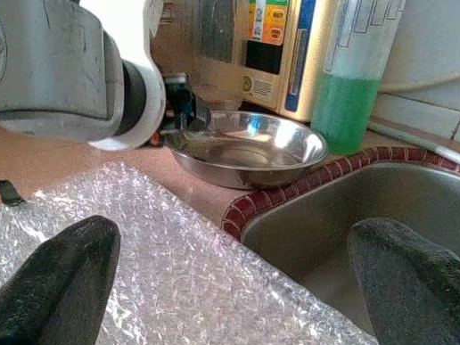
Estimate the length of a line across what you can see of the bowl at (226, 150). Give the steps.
True size ≈ 14.5 cm
Edges: (172, 150), (326, 150)
Size in pixels = 326 - 172 = 154 px
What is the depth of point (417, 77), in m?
0.460
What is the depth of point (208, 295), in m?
0.178
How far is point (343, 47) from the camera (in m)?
0.344
